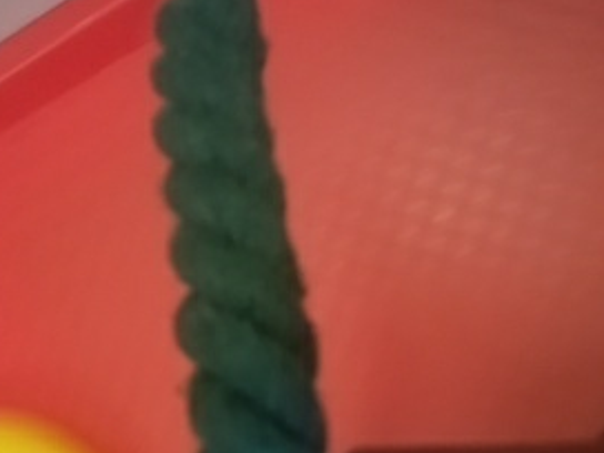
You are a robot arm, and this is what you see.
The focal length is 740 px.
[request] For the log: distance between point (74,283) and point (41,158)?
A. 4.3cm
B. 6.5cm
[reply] A
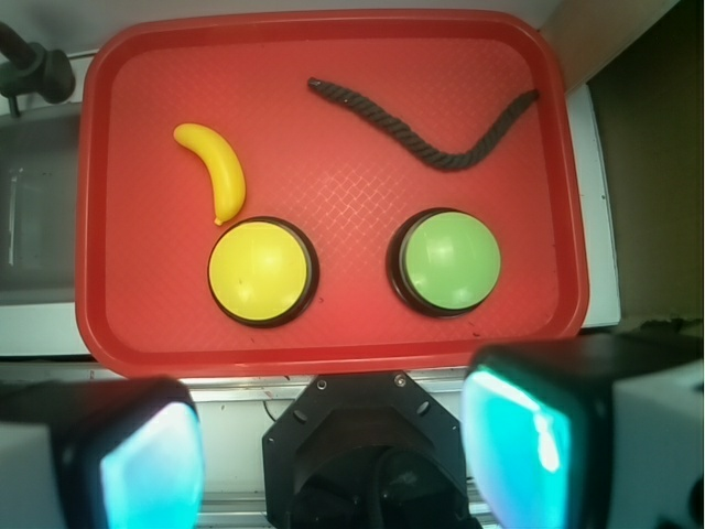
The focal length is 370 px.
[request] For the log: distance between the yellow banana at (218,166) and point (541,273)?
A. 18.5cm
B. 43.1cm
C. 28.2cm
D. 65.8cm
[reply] C
